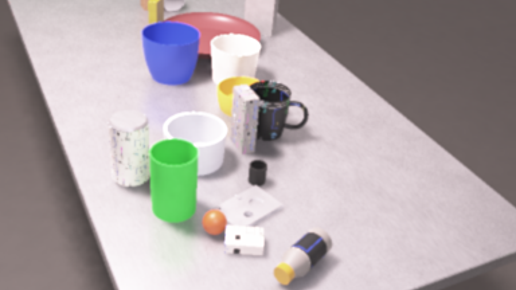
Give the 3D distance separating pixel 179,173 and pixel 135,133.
About 11.7cm.
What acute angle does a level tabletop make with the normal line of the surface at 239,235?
About 90°.
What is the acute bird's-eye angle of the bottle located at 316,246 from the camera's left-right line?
About 52°.
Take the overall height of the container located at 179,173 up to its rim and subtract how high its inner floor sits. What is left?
About 11.0cm.
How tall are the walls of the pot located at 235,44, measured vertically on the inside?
About 8.6cm.
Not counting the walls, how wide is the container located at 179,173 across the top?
About 7.3cm.
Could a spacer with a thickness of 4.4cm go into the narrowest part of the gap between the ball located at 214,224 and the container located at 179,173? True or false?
False.
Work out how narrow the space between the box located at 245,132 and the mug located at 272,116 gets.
About 1.1cm.
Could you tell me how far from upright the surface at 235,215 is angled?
About 90°.
